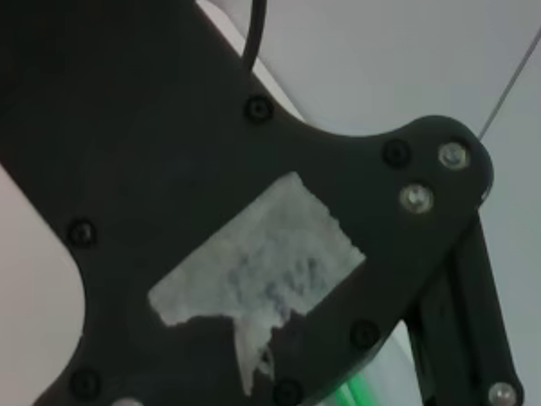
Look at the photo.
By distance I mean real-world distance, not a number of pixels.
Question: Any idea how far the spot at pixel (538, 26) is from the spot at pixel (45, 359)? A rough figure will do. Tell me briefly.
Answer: 285 mm

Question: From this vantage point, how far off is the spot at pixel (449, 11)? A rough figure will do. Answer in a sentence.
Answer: I'd say 590 mm.

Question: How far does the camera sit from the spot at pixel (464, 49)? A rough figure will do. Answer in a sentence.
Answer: That's 579 mm.

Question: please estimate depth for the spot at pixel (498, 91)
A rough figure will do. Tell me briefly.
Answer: Estimated at 554 mm.

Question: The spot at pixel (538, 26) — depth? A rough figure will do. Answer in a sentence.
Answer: I'd say 531 mm.

